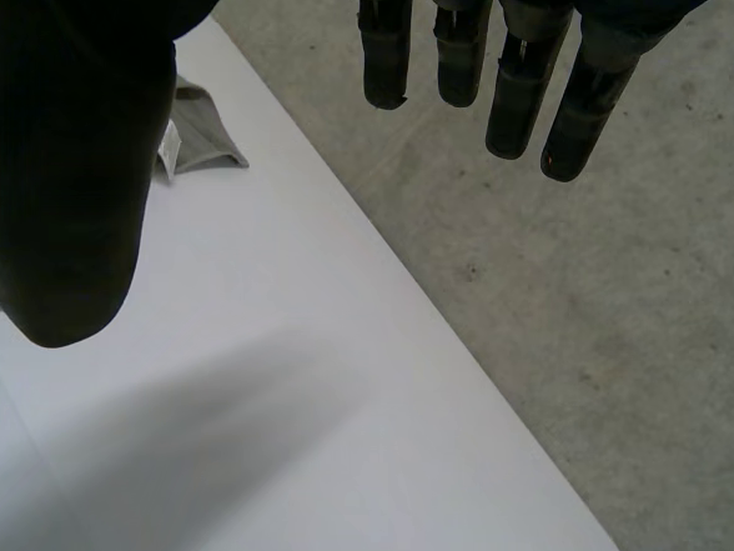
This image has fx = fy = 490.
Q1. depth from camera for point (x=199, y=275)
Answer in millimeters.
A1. 428 millimetres

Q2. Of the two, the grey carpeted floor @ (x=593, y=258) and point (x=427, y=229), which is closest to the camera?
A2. The grey carpeted floor @ (x=593, y=258)

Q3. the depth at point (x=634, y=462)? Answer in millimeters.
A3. 625 millimetres

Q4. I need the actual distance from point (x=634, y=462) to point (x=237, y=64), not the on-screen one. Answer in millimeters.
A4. 803 millimetres

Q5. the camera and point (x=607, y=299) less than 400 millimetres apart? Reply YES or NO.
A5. NO

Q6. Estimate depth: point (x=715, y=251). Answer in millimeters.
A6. 551 millimetres

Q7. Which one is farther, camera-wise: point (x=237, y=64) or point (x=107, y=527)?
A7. Point (x=237, y=64)

